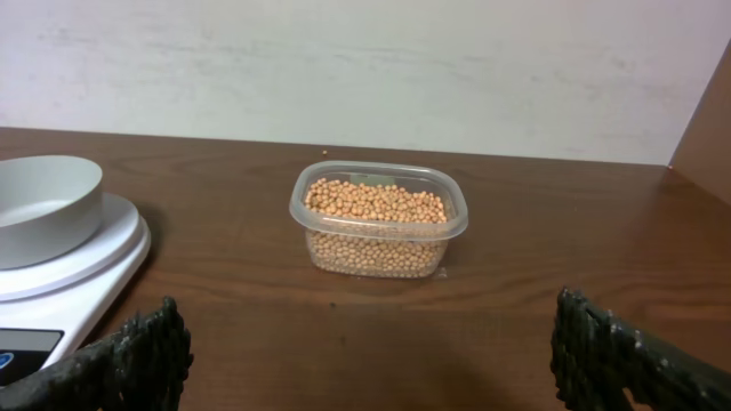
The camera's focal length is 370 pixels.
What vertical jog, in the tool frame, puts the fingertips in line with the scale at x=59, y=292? Shift 10.8 centimetres down.
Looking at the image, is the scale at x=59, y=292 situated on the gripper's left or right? I'm going with left.
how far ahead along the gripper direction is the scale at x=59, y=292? Something like 15.5 centimetres.
